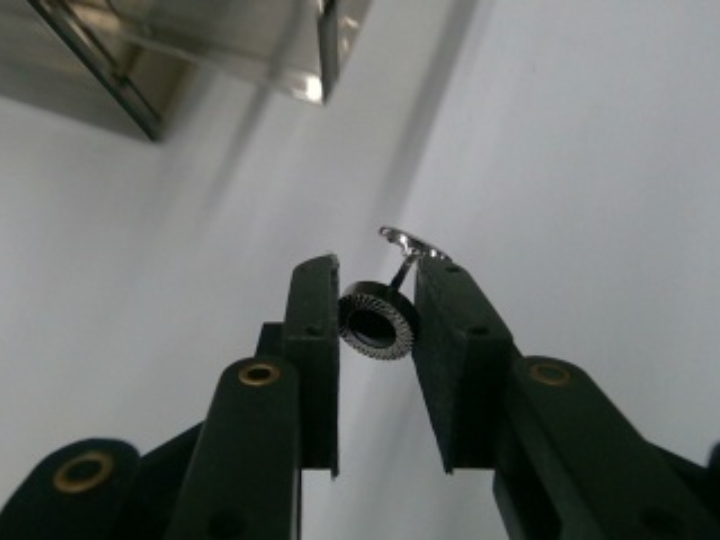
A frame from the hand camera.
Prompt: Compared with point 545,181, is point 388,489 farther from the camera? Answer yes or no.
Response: No.

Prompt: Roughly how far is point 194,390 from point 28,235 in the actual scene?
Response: 9.7 centimetres.

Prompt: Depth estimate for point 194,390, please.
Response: 17.3 centimetres.

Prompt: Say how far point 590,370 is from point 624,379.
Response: 1.1 centimetres.

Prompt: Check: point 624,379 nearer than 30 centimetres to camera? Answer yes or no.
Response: Yes.

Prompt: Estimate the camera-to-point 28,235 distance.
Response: 19.0 centimetres.

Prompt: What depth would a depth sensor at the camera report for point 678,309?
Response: 17.5 centimetres.

